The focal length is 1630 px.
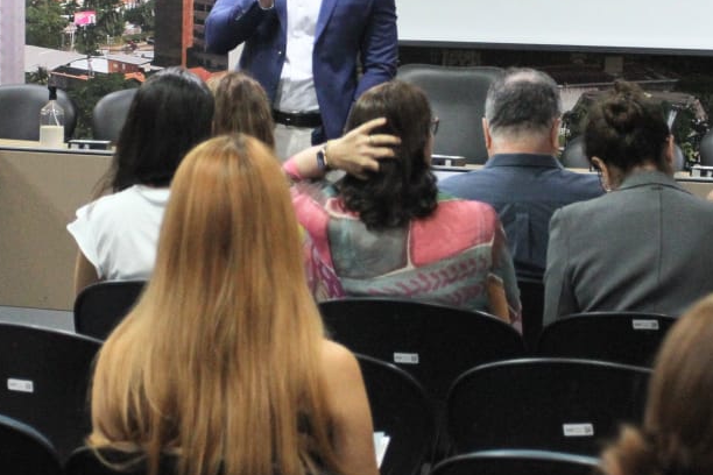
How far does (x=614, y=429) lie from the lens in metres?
2.98

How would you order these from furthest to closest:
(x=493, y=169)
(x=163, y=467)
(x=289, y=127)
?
1. (x=289, y=127)
2. (x=493, y=169)
3. (x=163, y=467)

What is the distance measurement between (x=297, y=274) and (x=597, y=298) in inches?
55.6

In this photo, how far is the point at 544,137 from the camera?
4124 mm

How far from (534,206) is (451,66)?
14.2 feet

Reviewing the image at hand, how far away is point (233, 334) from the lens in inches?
92.1

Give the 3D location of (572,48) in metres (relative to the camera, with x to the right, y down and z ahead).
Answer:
(1.12, -0.98, 8.44)

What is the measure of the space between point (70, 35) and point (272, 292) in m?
7.37

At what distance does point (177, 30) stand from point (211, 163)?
276 inches

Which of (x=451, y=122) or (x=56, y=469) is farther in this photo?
(x=451, y=122)

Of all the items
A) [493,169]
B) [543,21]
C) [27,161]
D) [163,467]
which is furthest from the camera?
[543,21]

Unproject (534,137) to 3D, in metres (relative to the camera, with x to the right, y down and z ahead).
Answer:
(0.45, -0.25, 4.12)

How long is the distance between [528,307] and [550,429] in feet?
4.21

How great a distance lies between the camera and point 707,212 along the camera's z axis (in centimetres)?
360

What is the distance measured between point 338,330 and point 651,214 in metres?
0.76

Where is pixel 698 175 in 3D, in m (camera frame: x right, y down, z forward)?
(1.26, -0.23, 6.07)

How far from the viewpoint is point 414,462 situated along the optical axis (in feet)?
10.2

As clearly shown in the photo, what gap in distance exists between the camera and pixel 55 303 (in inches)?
269

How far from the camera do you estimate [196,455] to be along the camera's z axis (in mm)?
2273

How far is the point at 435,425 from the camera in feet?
10.6

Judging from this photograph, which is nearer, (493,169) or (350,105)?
(493,169)

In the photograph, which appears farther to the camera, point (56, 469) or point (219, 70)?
point (219, 70)

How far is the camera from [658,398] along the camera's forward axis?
135cm
